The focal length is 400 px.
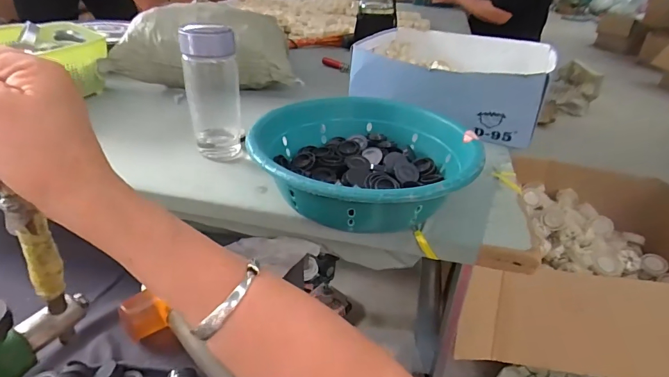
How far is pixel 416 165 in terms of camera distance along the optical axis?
1.672ft

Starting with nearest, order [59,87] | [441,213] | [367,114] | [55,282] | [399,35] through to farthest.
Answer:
[59,87]
[55,282]
[441,213]
[367,114]
[399,35]

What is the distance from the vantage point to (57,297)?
1.062 ft

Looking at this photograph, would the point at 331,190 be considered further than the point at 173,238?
Yes

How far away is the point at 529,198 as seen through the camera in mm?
1236

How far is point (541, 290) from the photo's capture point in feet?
4.025

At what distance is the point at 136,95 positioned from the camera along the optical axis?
2.599ft

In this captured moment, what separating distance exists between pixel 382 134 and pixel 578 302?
964mm

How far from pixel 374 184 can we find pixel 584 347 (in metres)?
1.166

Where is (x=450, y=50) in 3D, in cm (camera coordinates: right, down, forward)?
(25.1, -29.8, 85.8)

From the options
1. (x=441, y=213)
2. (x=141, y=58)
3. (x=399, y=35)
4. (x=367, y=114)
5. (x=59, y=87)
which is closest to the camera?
(x=59, y=87)

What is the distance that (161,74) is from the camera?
0.769m

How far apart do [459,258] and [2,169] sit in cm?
40.1

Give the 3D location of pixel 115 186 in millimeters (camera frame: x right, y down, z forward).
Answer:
(-128, -1, 230)

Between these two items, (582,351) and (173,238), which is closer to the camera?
(173,238)

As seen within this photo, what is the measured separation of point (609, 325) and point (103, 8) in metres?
2.368

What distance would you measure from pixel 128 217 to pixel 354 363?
166 mm

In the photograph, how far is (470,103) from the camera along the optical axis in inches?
24.78

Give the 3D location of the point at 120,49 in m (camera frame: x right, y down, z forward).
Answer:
(-0.403, -0.263, 0.747)

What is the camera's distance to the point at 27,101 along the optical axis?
0.670 ft

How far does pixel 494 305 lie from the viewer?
88.8 cm

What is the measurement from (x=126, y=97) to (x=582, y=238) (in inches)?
48.09

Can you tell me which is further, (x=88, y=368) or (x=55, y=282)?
(x=88, y=368)
